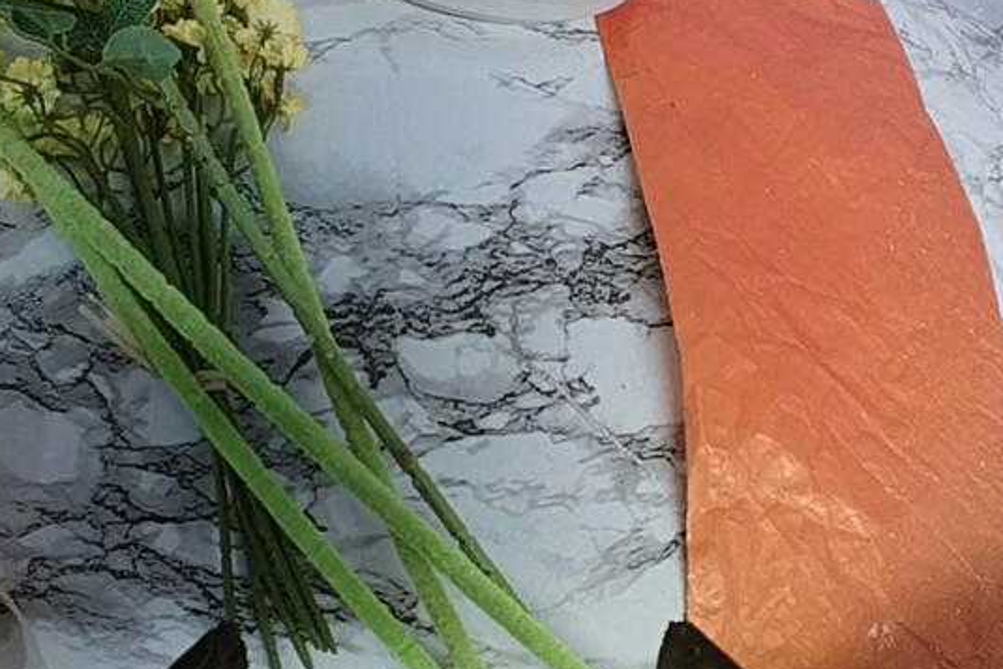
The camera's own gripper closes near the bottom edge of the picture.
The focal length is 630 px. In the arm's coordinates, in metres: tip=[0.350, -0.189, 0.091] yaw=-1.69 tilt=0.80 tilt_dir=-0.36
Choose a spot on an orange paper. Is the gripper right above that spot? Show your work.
Orange paper: pixel (859, 441)
Spot straight below the gripper: (392, 620)
Offset right in the picture ≈ 0.198 m
Offset up in the picture ≈ 0.049 m
Picture right, in the arm's axes = (cos(yaw), sin(yaw)) = (cos(-1.69), sin(-1.69)) = (-0.119, -0.993)
Picture up, in the arm's axes = (-sin(yaw), cos(yaw)) = (0.993, -0.119)
Move = offset right · picture right + offset up · picture up = 0.198 · (-0.119, -0.993) + 0.049 · (0.993, -0.119) = (0.025, -0.202) m
Goal = tip + move = (0.350, -0.189) + (0.025, -0.202) = (0.375, -0.391) m
Distance to move = √(0.025² + (-0.202)²) = 0.204 m
Lined up (within 0.02 m)? 0.204 ≥ 0.02, so no
